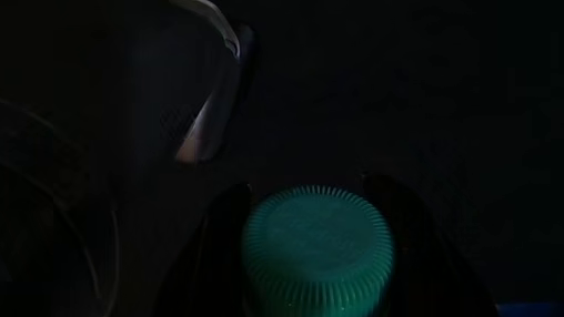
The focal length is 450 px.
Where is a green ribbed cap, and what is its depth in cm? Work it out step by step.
Location: (316, 243)
Edges: (245, 269), (392, 269)
Span in pixels = 392 − 245 = 147 px
True span ≈ 2.3 cm
Depth = focal length × true span / span in pixels = 450 × 2.3 / 147 = 7.0 cm
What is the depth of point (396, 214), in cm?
8.0
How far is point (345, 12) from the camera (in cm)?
59.2
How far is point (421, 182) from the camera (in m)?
0.63
